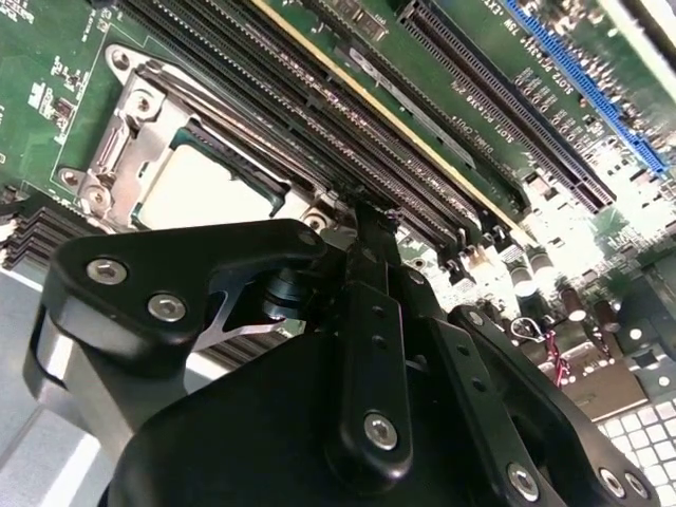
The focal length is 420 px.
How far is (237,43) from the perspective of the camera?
121 millimetres

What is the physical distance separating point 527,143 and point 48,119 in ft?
0.528

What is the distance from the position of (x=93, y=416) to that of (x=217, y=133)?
0.096 metres

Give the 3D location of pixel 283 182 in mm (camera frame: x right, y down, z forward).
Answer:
(-19, -24, 147)

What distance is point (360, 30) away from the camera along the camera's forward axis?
118 millimetres

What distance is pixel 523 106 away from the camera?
11.7 centimetres

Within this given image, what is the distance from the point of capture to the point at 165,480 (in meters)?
0.051

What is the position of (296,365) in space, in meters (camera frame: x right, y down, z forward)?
(-0.007, 0.021, 0.077)

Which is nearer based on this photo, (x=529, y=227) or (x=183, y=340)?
(x=183, y=340)

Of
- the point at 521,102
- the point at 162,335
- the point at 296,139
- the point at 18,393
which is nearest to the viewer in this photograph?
the point at 162,335

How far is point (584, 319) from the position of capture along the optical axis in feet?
0.554

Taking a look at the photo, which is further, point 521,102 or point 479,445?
point 521,102

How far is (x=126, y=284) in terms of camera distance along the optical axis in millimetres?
72

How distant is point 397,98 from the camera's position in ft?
0.397

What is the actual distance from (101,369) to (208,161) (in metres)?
0.088

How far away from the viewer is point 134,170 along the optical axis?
0.147m

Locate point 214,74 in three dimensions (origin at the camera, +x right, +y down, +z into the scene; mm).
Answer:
(-37, -54, 127)

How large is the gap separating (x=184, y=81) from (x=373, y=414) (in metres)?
0.116

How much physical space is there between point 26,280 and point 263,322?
148 mm

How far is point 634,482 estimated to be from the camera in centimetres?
7.9

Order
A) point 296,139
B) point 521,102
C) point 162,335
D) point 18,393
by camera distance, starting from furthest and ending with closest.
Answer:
point 18,393 > point 296,139 > point 521,102 > point 162,335

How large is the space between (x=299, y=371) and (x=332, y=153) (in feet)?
0.276

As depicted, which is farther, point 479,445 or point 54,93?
point 54,93
